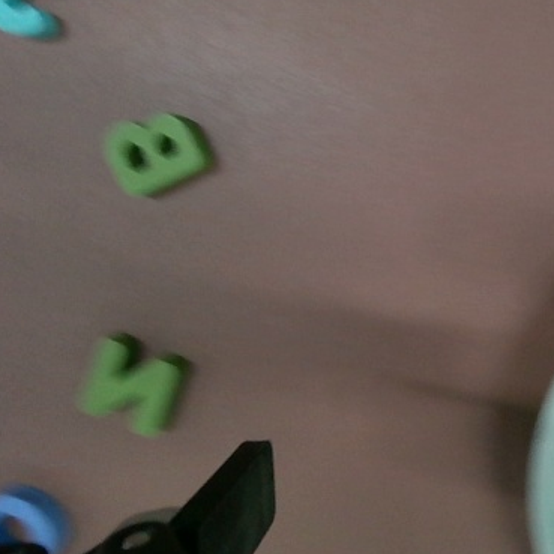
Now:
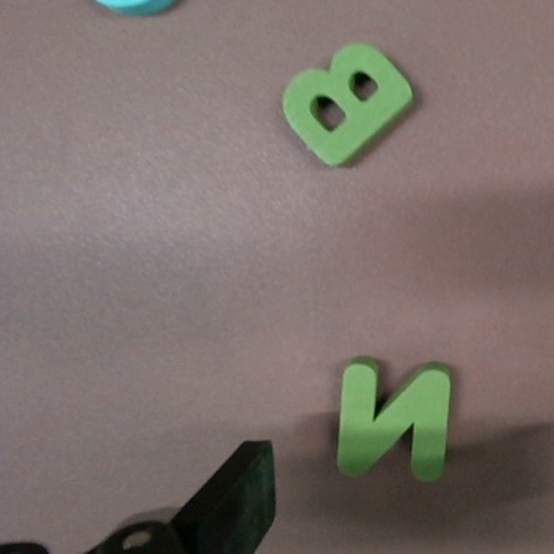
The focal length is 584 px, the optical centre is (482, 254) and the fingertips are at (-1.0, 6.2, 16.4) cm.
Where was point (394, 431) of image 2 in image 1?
[128, 395]
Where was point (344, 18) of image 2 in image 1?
[178, 87]
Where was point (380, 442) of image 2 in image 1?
[115, 398]
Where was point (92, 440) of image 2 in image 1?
out of view
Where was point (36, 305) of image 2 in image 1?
out of view
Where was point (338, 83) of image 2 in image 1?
[149, 140]
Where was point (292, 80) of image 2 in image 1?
[115, 126]
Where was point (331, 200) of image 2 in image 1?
[129, 217]
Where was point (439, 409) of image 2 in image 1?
[166, 390]
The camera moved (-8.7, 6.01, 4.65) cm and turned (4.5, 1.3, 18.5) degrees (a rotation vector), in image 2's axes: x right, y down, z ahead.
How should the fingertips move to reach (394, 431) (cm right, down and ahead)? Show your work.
Same point in image 1: (128, 395)
Lens distortion: small
With the camera's turn undone = (128, 395) rotated by (-4.5, -1.3, -18.5) degrees = (172, 559)
Disparity in x = 172 - 394 = -222 px
Pixels from centre = 172 - 482 = -310 px
Depth = (focal length * move right - pixels from centre * move ahead) / disparity = (584 * (-8.7) - (-310) * 4.65) / (-222) = (-5080.8 - (-1441.5)) / (-222) = -3639.3 / (-222) = 16.4 cm
Right of the camera = (x - centre x) * depth / focal length = (394 - 482) * 16.4 / 584 = -2.5 cm
Down from the camera = (y - centre y) * depth / focal length = (431 - 254) * 16.4 / 584 = 5.0 cm
From the fingertips = (right, down, depth) - fingertips = (-2.5, 5.0, 16.4) - (-1.0, 6.2, 16.4) = (-1.5, -1.2, 0.0) cm
Between the fingers? maybe
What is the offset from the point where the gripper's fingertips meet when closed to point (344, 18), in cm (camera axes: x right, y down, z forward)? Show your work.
Same point in image 1: (178, 87)
Lens distortion: small
With the camera's turn undone = (178, 87) rotated by (-4.5, -1.3, -18.5) degrees = (135, 239)
Disparity in y = 239 - 18 = 221 px
Pixels from centre = 239 - 254 = -15 px
Depth = (focal length * move down - pixels from centre * move ahead) / disparity = (584 * 6.01 - (-15) * 4.65) / 221 = (3509.84 - (-69.75)) / 221 = 3579.59 / 221 = 16.2 cm
Right of the camera = (x - centre x) * depth / focal length = (344 - 482) * 16.2 / 584 = -3.8 cm
Down from the camera = (y - centre y) * depth / focal length = (18 - 254) * 16.2 / 584 = -6.5 cm
From the fingertips = (right, down, depth) - fingertips = (-3.8, -6.5, 16.2) - (-1.0, 6.2, 16.4) = (-2.8, -12.7, -0.2) cm
Between the fingers? no
